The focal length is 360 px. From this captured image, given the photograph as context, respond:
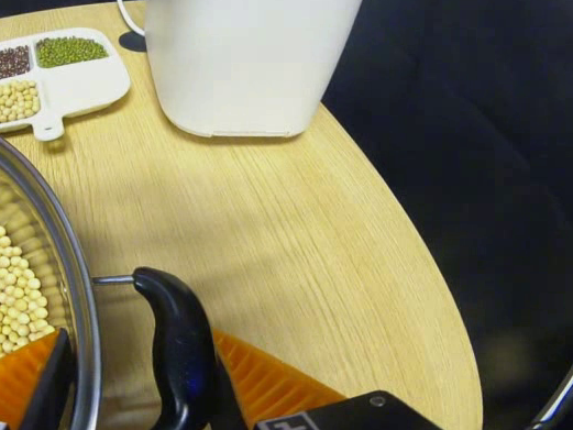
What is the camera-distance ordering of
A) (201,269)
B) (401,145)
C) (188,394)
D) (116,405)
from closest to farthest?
(188,394) → (116,405) → (201,269) → (401,145)

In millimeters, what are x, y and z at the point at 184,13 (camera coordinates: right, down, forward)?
(-46, -133, 178)

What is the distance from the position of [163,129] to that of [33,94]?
10.8 cm

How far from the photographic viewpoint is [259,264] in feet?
0.664

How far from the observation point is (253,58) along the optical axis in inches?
8.08

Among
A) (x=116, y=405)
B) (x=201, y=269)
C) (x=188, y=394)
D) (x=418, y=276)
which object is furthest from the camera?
(x=418, y=276)

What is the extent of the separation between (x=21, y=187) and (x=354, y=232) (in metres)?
0.201

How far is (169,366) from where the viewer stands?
105 millimetres

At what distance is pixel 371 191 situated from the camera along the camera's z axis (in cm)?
27.9

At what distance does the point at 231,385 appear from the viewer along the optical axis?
3.92 inches

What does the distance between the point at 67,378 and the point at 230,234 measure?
0.425ft

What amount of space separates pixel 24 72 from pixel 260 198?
24.0 centimetres

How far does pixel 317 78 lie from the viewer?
237 millimetres

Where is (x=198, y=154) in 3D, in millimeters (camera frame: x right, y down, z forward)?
(-59, -47, 241)

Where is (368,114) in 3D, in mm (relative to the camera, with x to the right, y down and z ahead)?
(205, -242, 788)

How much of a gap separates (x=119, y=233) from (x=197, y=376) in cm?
11.2

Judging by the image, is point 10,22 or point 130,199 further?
point 10,22

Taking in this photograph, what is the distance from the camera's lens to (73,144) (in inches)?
8.22

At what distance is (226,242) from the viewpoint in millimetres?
203

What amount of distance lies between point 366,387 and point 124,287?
15.0 centimetres

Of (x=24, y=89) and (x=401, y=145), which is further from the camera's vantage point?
(x=401, y=145)

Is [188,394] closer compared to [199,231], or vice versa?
[188,394]

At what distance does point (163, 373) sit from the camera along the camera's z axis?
4.08 inches
